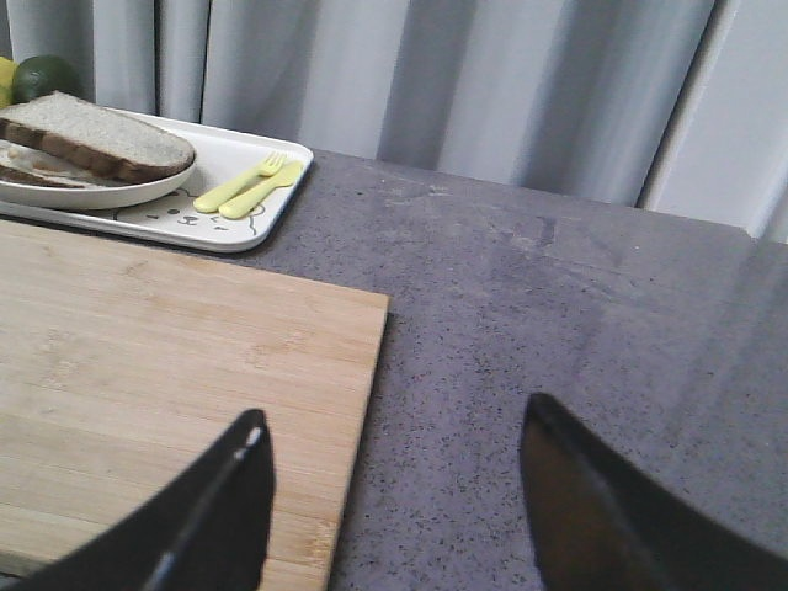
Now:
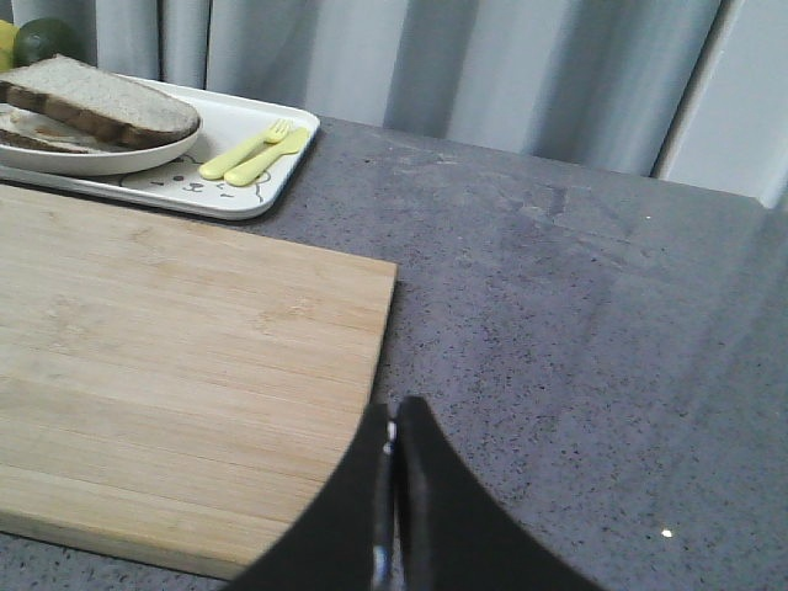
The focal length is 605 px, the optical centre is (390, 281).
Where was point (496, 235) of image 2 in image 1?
[487, 266]
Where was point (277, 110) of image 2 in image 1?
[271, 143]
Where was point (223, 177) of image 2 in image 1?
[218, 210]
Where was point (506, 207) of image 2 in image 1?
[497, 238]
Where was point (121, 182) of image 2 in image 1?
[116, 216]
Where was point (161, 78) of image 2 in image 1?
[158, 110]
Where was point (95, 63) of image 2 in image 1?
[92, 97]
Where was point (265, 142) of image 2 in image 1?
[259, 175]
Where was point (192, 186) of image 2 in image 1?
[187, 219]
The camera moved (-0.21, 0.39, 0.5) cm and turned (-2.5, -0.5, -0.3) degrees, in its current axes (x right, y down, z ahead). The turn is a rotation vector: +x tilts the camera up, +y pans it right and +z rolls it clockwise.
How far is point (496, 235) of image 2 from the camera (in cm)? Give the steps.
Same point in image 1: (487, 266)
Lens distortion: small
With the camera's turn undone = (487, 266) rotated by (2.5, 0.5, 0.3) degrees = (493, 240)
Parallax in y = 240 - 235 = 5 px, too small to triangulate
Depth ≈ 53.9 cm
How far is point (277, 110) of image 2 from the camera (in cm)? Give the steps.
Same point in image 1: (271, 143)
Lens distortion: small
With the camera's turn undone = (271, 143) rotated by (2.5, 0.5, 0.3) degrees = (276, 115)
Parallax in y = 115 - 110 = 5 px, too small to triangulate
Depth ≈ 69.0 cm
